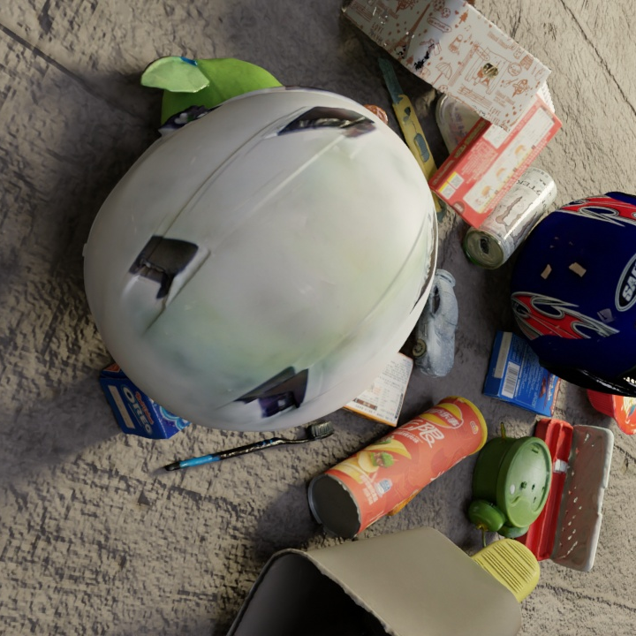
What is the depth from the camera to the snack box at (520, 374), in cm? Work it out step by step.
Edges: (522, 338), (508, 403)
True span parallel to the image plane ≈ 8.9 cm
Apparent span = √((522 − 508)² + (403 − 338)²) = 66 px
Focal length ≈ 810 px
Distance from the camera = focal length × true span / apparent span = 810 × 8.9 / 66 = 109.2 cm
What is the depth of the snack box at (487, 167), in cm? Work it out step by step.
Edges: (542, 90), (448, 206)
True span parallel to the image plane ≈ 16.3 cm
Apparent span = √((542 − 448)² + (206 − 90)²) = 149 px
Distance from the camera = focal length × true span / apparent span = 810 × 16.3 / 149 = 88.6 cm
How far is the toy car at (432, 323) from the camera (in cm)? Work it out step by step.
Edges: (442, 269), (430, 376)
True span parallel to the image plane ≈ 11.9 cm
Apparent span = √((442 − 430)² + (376 − 269)²) = 108 px
Distance from the camera = focal length × true span / apparent span = 810 × 11.9 / 108 = 89.2 cm
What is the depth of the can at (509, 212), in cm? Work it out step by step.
Edges: (552, 178), (470, 261)
True span parallel to the image plane ≈ 14.2 cm
Apparent span = √((552 − 470)² + (261 − 178)²) = 117 px
Distance from the camera = focal length × true span / apparent span = 810 × 14.2 / 117 = 98.3 cm
